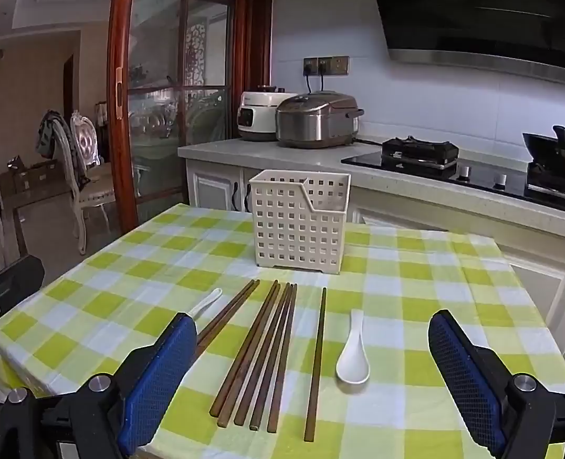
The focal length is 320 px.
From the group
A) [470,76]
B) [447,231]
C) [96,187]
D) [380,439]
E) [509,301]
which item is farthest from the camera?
[96,187]

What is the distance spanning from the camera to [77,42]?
3.612m

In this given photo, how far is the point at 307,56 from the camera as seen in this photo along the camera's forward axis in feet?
4.750

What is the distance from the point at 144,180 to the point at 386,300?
1.300 meters

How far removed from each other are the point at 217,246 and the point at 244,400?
37.2 centimetres

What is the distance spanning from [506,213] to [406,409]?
522mm

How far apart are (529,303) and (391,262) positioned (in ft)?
0.833

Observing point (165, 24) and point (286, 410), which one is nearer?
point (286, 410)

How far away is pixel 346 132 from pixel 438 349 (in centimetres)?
120.2

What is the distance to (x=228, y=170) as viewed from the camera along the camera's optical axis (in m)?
1.169

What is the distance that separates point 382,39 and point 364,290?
1192 mm

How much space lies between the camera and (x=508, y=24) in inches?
27.49

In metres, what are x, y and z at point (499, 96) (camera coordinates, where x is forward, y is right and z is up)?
(0.942, 0.799, 0.507)

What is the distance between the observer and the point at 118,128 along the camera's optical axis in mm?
1193

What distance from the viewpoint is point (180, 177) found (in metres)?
1.583

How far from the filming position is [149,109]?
4.355 ft

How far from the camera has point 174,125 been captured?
4.797ft

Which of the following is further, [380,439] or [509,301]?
[509,301]

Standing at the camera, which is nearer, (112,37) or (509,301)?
(509,301)

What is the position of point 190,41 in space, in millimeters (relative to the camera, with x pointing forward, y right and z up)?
(1370, -474, 925)

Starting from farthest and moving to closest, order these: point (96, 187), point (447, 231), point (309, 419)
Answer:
point (96, 187) > point (447, 231) > point (309, 419)

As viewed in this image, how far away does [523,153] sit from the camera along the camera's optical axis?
0.945m

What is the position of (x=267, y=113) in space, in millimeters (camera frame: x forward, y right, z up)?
(1325, -72, 497)
